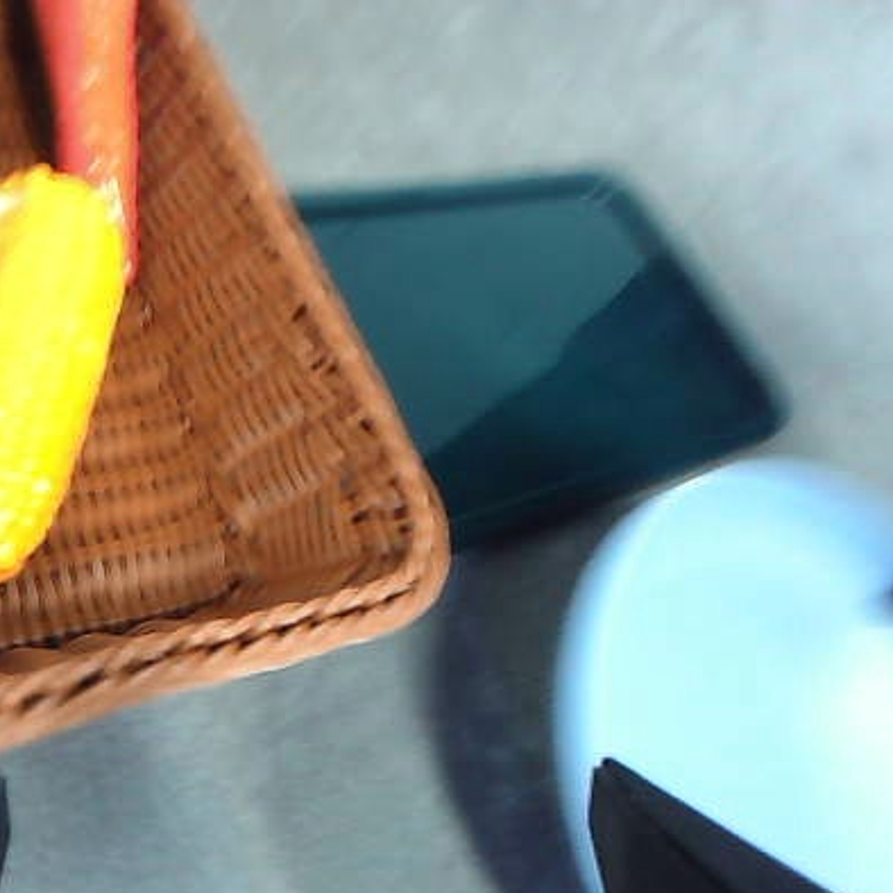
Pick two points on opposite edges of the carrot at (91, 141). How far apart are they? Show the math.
True size ≈ 2.7 cm
Endpoints: (55, 141), (139, 141)
Size in the image = 139 - 55 = 84 px
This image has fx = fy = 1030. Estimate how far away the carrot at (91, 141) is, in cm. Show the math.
Distance from the camera = focal length × true size / size in the image = 1030 × 2.7 / 84 = 33.1 cm
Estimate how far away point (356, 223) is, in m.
0.43
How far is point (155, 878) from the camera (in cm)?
28.1
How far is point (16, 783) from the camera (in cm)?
27.8
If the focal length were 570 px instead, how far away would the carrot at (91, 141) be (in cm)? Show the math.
Distance from the camera = focal length × true size / size in the image = 570 × 2.7 / 84 = 18.3 cm
